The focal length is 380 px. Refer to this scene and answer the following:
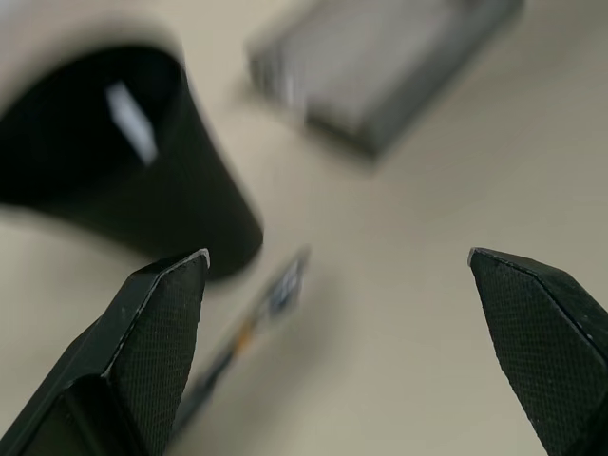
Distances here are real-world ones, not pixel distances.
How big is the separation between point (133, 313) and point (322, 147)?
189mm

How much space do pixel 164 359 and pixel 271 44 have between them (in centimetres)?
26.6

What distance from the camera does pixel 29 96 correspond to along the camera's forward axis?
142mm

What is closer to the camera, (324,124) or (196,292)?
(196,292)

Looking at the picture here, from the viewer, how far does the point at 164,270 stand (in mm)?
78

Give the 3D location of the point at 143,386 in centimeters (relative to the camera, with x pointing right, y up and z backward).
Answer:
(-2.8, -2.7, -6.3)

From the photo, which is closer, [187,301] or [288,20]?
[187,301]

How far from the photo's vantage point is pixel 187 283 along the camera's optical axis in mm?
88

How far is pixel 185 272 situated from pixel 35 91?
11.3cm

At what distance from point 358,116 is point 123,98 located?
12.4 centimetres

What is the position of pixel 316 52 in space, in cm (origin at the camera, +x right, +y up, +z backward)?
(0.8, 12.7, -26.9)

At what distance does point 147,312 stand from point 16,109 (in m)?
0.125

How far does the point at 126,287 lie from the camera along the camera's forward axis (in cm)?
7.2

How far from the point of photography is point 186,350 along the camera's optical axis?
0.273 ft

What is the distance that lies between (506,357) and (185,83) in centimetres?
12.4

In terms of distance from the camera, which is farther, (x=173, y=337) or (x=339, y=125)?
(x=339, y=125)

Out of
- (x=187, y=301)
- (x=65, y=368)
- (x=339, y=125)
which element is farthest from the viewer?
(x=339, y=125)

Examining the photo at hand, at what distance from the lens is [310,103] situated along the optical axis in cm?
25.0

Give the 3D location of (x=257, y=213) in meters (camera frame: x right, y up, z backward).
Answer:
(-0.029, 0.009, -0.227)

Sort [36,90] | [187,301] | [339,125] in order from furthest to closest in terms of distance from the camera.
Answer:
1. [339,125]
2. [36,90]
3. [187,301]

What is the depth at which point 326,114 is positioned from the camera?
23.6 centimetres

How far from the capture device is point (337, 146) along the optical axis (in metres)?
0.235

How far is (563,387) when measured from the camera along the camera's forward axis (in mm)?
66
